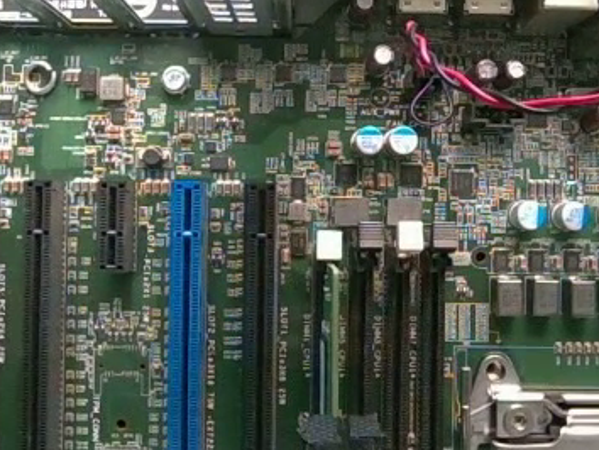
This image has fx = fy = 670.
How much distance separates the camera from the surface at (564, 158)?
192 millimetres

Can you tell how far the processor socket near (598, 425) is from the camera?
187 millimetres

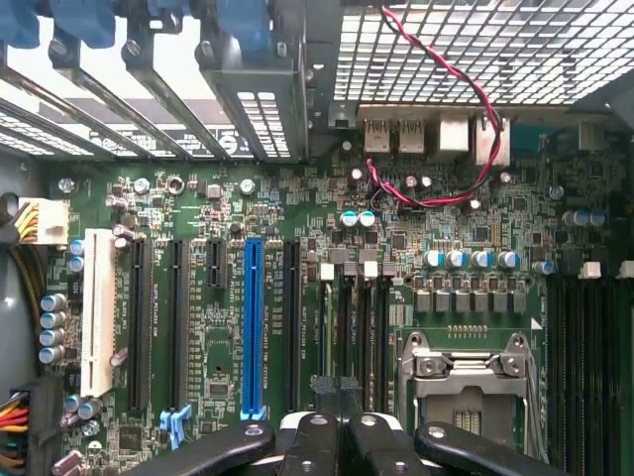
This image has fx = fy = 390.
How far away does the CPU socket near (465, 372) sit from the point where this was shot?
205 millimetres

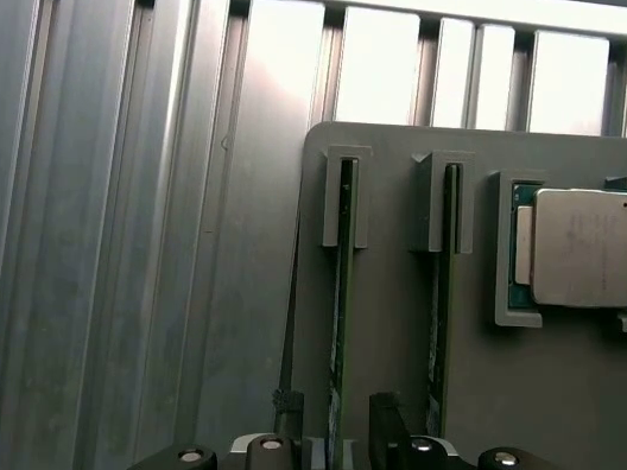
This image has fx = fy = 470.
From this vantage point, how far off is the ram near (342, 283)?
166 millimetres

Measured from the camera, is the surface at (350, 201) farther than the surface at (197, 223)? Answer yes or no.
no

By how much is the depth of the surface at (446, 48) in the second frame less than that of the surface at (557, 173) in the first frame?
60 millimetres

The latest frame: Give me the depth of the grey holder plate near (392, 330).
181 millimetres

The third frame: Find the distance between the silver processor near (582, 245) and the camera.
168 millimetres

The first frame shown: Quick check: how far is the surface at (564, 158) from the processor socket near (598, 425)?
76 millimetres

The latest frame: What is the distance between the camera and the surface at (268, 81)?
191 millimetres

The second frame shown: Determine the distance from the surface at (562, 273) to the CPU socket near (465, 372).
72 millimetres

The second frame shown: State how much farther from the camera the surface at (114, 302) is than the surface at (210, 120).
57 millimetres

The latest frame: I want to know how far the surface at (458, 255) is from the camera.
181 millimetres

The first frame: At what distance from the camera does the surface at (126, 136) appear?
192 millimetres

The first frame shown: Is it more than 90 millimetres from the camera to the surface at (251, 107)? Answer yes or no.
yes

